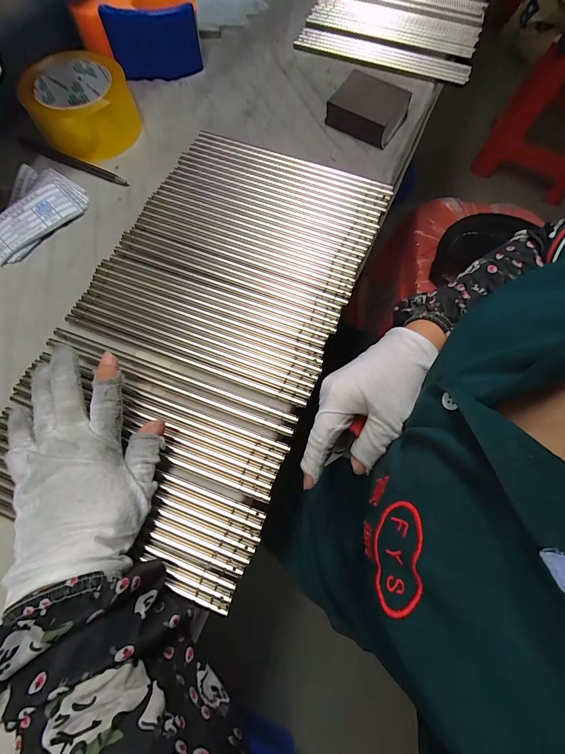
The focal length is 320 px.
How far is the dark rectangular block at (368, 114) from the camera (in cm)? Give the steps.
Edge pixels: (332, 94), (401, 124)
Actual size across the view ≈ 8.9 cm
Apparent size = √((401 − 332)² + (124 − 94)²) = 75 px
Depth = focal length × actual size ÷ apparent size = 320 × 8.9 ÷ 75 = 38.0 cm
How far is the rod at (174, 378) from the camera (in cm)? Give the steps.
Edge pixels: (55, 338), (296, 422)
Actual size across the view ≈ 22.1 cm
Apparent size = √((296 − 55)² + (422 − 338)²) = 255 px
Depth = focal length × actual size ÷ apparent size = 320 × 22.1 ÷ 255 = 27.7 cm
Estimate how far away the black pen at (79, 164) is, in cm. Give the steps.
Edge pixels: (18, 139), (127, 186)
Actual size across the view ≈ 13.2 cm
Apparent size = √((127 − 18)² + (186 − 139)²) = 119 px
Depth = focal length × actual size ÷ apparent size = 320 × 13.2 ÷ 119 = 35.5 cm
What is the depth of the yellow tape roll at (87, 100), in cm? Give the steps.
Edge pixels: (56, 53), (101, 162)
Actual size across the view ≈ 12.9 cm
Apparent size = √((101 − 56)² + (162 − 53)²) = 118 px
Depth = focal length × actual size ÷ apparent size = 320 × 12.9 ÷ 118 = 35.0 cm
